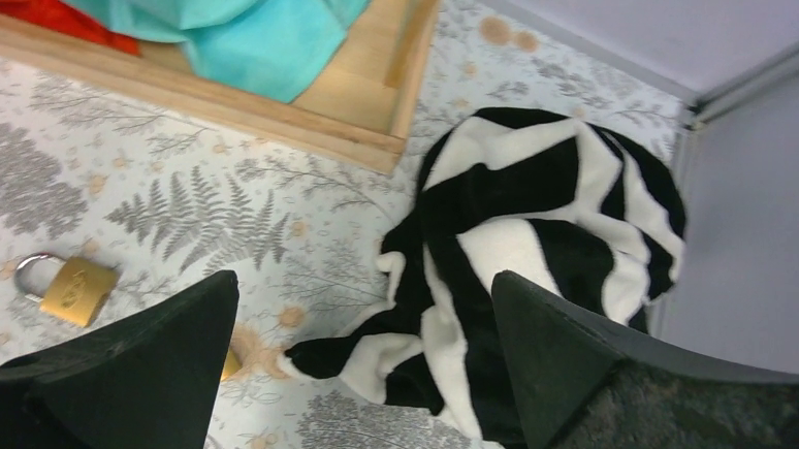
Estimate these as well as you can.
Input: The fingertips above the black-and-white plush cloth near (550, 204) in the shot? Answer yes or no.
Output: no
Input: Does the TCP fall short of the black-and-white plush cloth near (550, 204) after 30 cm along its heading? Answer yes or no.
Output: no
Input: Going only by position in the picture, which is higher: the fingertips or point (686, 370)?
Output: the fingertips
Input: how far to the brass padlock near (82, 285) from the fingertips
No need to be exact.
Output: 31 cm
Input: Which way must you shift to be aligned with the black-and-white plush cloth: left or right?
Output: right
